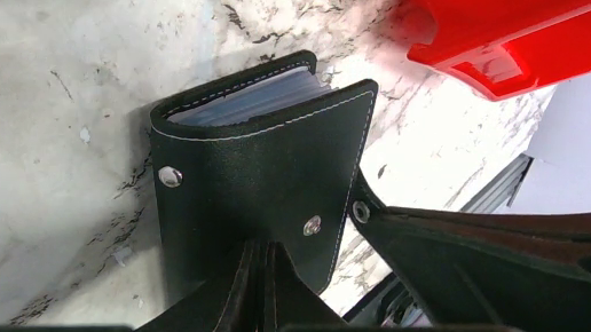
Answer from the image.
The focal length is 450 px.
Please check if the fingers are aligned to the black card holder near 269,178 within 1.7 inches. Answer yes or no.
Yes.
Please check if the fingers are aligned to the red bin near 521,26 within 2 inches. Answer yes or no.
No.
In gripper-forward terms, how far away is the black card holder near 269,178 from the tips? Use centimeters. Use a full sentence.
Only counting the approach direction, the black card holder near 269,178 is forward of the fingertip plane by 0.9 centimeters.
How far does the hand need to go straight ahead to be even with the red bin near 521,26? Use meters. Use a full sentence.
The fingertips would come level with the red bin near 521,26 after a forward move of 0.054 meters.
